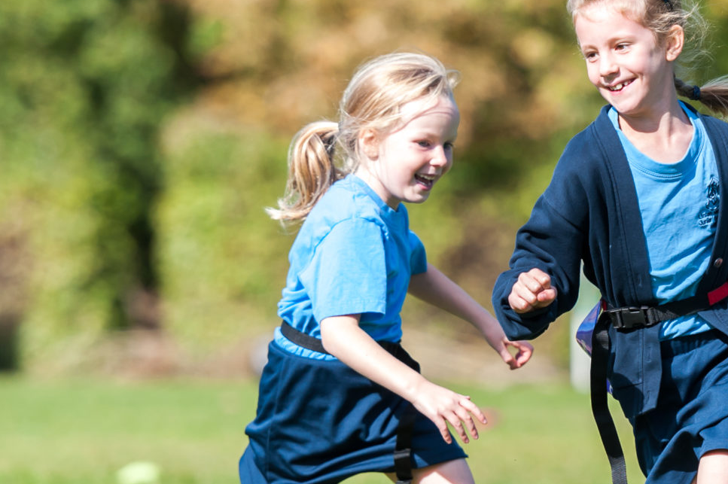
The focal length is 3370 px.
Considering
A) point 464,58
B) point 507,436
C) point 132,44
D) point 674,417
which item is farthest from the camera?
point 132,44

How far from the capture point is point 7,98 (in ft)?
200

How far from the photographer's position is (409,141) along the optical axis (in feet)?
25.6

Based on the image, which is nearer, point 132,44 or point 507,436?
point 507,436

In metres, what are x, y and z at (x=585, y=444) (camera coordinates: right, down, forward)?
(1.57, 1.44, 23.85)

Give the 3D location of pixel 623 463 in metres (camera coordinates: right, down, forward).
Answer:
(0.60, 0.51, 7.80)

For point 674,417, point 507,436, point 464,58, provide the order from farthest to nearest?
point 464,58 > point 507,436 > point 674,417

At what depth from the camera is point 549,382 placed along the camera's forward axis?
40804 mm

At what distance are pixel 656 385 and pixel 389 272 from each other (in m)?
0.80

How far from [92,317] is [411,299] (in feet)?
31.4

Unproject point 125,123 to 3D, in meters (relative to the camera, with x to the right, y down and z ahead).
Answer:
(-4.20, -2.08, 59.56)

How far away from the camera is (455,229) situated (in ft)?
143

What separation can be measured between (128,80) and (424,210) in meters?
16.0

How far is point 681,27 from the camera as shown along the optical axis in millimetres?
7594

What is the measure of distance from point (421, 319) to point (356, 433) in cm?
3734

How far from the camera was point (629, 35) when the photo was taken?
7.41m

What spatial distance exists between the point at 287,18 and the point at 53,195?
542 centimetres

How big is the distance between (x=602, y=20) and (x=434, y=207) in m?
37.2

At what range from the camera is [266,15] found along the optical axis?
50095 millimetres

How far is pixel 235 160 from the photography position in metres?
48.5

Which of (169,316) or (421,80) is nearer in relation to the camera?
(421,80)

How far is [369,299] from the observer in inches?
299
